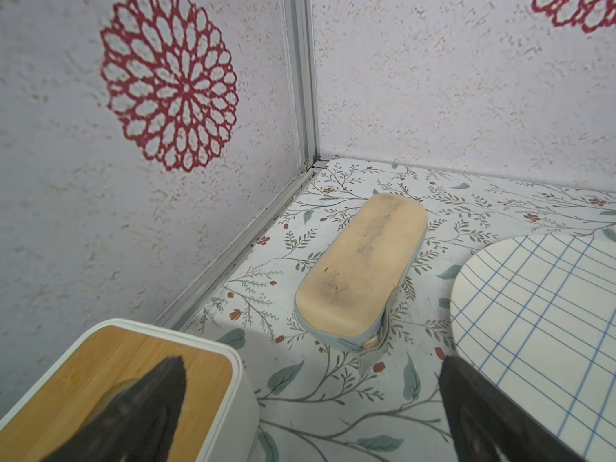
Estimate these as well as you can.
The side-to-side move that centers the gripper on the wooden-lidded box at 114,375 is 12 centimetres left.
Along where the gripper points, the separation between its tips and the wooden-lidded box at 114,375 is 5 centimetres.
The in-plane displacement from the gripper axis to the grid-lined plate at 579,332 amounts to 21 centimetres right and 8 centimetres down.
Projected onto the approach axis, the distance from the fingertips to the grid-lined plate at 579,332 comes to 9 centimetres.
